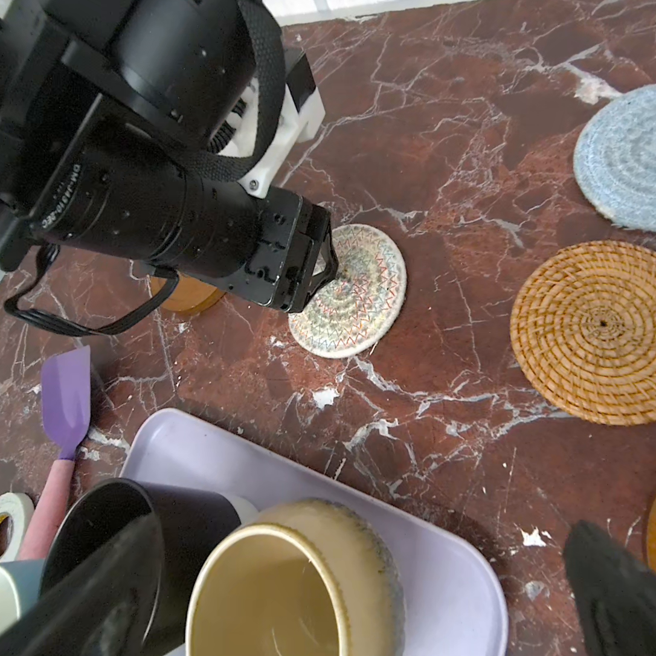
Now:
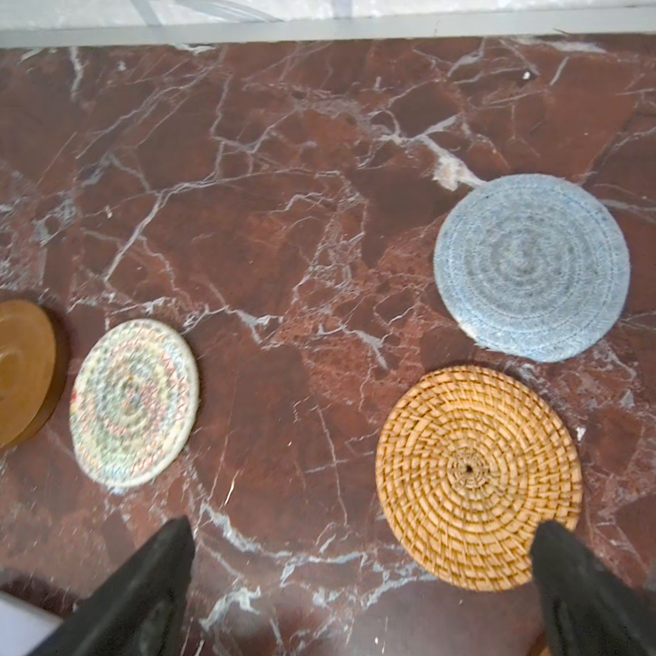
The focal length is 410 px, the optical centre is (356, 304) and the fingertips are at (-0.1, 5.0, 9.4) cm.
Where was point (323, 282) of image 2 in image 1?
[466, 183]
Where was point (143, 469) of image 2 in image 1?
[301, 328]
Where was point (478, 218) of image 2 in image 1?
[619, 121]
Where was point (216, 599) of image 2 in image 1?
[358, 427]
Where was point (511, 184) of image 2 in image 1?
[654, 91]
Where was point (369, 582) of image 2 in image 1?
[500, 417]
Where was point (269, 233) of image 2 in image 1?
[418, 149]
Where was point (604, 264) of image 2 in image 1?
out of view
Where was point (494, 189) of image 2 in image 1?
[636, 97]
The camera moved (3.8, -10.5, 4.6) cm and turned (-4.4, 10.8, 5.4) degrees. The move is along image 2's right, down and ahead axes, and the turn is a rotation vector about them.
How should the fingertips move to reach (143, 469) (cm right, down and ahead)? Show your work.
Match in image 1: (301, 328)
Lens distortion: small
Corrected for the turn = (301, 328) rotated by (4.4, -10.8, -5.4) degrees = (221, 306)
Disparity in y = 306 - 469 = -163 px
Pixels from centre = 306 - 304 = 2 px
Depth = (focal length * move down - pixels from centre * move ahead) / disparity = (410 * (-10.5) - 2 * 4.6) / (-163) = (-4305 - 9.2) / (-163) = -4314.2 / (-163) = 26.5 cm
Right of the camera: about -13.8 cm
Down from the camera: about 10.0 cm
Offset = (right, down, depth) - fingertips = (-13.8, 10.0, 26.5) - (-0.1, 5.0, 9.4) = (-13.7, 5.0, 17.1) cm
Would the fingertips close on that exact spot? no
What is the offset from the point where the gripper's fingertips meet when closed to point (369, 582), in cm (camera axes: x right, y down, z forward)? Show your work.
Match in image 1: (500, 417)
Lens distortion: small
Corrected for the turn = (500, 417) rotated by (4.4, -10.8, -5.4) degrees = (424, 370)
Disparity in y = 370 - 582 = -212 px
Pixels from centre = 370 - 304 = 66 px
Depth = (focal length * move down - pixels from centre * move ahead) / disparity = (410 * (-10.5) - 66 * 4.6) / (-212) = (-4305 - 303.6) / (-212) = -4608.6 / (-212) = 21.7 cm
Right of the camera: about 0.8 cm
Down from the camera: about 13.8 cm
Offset = (right, down, depth) - fingertips = (0.8, 13.8, 21.7) - (-0.1, 5.0, 9.4) = (0.9, 8.8, 12.3) cm
Would the fingertips close on that exact spot? no
